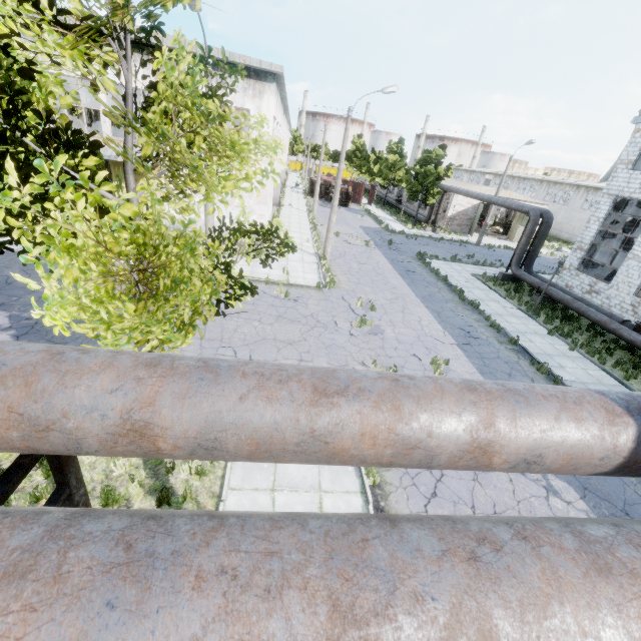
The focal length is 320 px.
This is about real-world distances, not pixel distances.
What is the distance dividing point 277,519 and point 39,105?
5.86m

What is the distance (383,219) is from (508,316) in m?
26.7

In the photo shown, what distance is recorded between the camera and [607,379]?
13453 mm

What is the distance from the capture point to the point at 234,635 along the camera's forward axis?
87 cm

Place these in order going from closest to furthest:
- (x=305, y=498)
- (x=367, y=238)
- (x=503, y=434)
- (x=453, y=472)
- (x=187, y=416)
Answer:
(x=187, y=416) < (x=503, y=434) < (x=305, y=498) < (x=453, y=472) < (x=367, y=238)

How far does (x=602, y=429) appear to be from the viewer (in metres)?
1.96

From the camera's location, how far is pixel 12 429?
152 cm

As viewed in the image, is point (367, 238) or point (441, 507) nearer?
point (441, 507)

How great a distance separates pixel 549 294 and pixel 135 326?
907 inches

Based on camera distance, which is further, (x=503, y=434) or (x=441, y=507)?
(x=441, y=507)

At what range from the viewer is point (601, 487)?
328 inches

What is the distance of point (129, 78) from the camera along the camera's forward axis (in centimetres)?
439

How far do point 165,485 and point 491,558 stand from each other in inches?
283

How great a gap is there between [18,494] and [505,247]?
4164 centimetres

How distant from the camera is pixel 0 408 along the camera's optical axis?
4.94 ft

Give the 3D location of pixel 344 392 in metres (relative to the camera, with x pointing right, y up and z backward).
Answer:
(0.13, -0.40, -1.80)

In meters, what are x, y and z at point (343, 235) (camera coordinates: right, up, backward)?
(2.05, 7.71, -29.19)

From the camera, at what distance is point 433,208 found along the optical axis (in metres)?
37.7

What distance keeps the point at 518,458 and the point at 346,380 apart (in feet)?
3.69

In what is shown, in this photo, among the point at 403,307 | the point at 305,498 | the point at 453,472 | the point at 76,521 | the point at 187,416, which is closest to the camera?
the point at 76,521

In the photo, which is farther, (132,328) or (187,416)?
(132,328)

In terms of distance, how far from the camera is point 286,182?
63.1 meters

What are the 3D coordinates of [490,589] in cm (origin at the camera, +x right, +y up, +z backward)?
(55, -87, -104)
